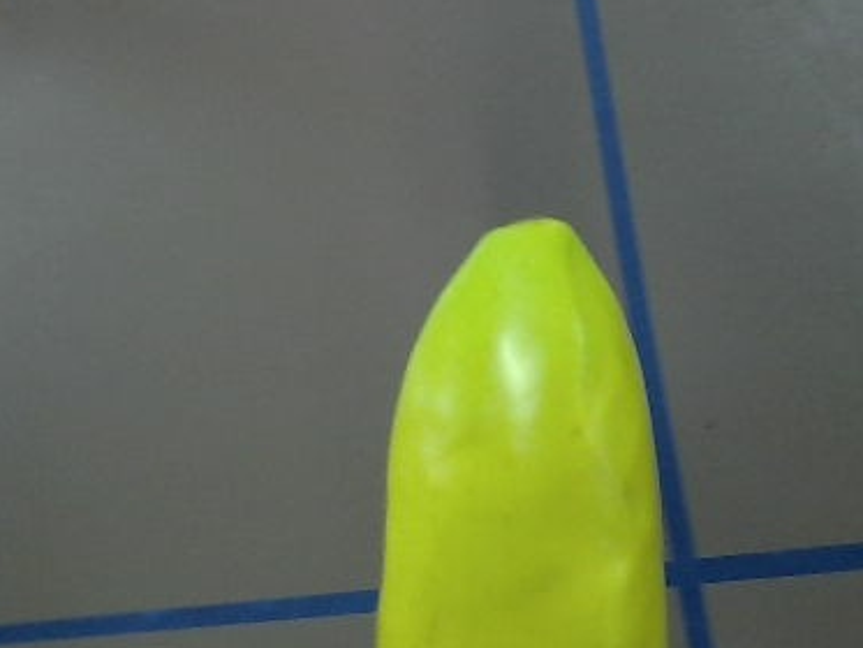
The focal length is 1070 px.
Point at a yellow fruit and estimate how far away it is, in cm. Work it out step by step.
Position in the image: (524, 568)
Edges: (389, 498), (658, 498)
Span in the image = 658 - 389 = 269 px
Actual span: about 3.5 cm
Depth = focal length * actual span / span in the image = 1070 * 3.5 / 269 = 13.9 cm
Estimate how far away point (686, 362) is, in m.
0.46
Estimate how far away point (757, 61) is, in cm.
47.6
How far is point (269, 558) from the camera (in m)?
0.52
